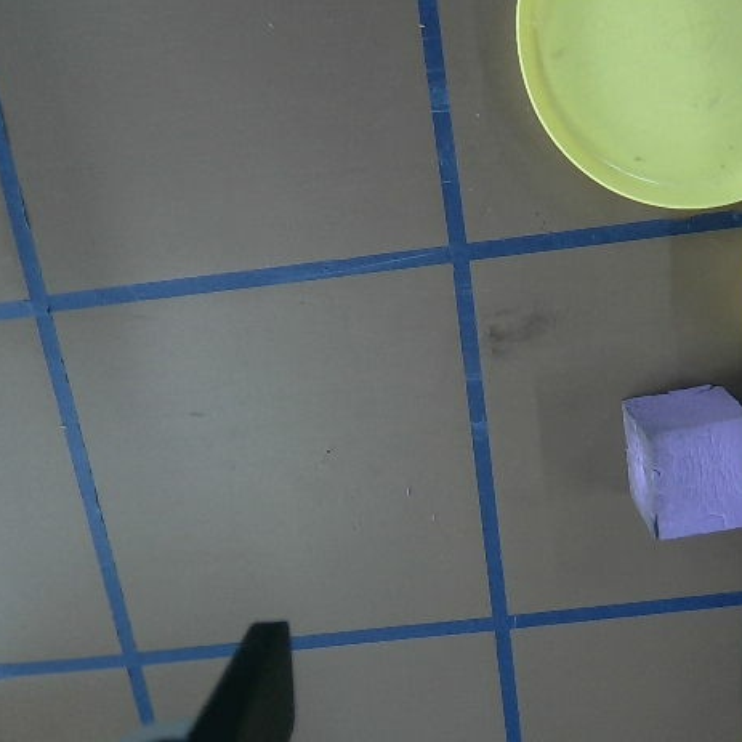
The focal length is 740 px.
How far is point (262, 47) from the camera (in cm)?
39.0
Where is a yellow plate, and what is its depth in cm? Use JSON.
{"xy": [689, 88], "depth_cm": 39.2}
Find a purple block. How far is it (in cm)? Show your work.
Location: (689, 438)
Edge pixels: (687, 390), (699, 532)
Size in pixels = sqrt((699 - 687)^2 + (532 - 390)^2) = 143 px
Real size ≈ 8.0 cm
Distance from the camera = focal length * real size / size in pixels = 740 * 8.0 / 143 = 41.4 cm
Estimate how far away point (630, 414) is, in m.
0.419
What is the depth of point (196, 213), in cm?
41.2
